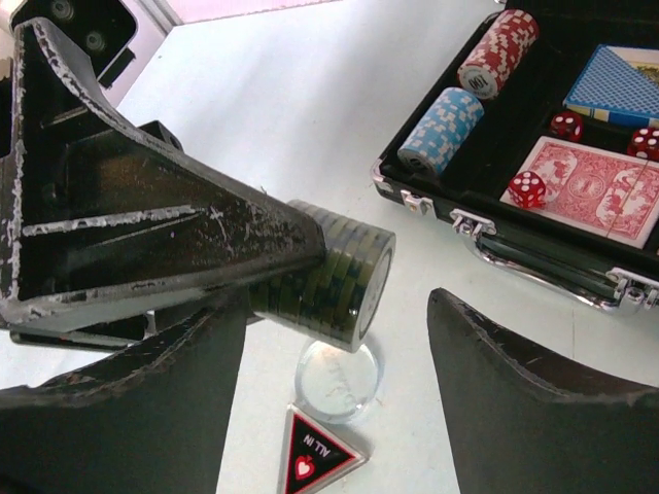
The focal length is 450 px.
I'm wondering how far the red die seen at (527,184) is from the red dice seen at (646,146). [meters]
I get 0.081 m.

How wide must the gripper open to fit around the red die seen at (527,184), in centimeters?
Probably around 2.3 cm.

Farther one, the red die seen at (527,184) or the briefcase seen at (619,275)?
Probably the red die.

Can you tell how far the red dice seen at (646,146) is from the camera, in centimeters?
About 28.7 cm.

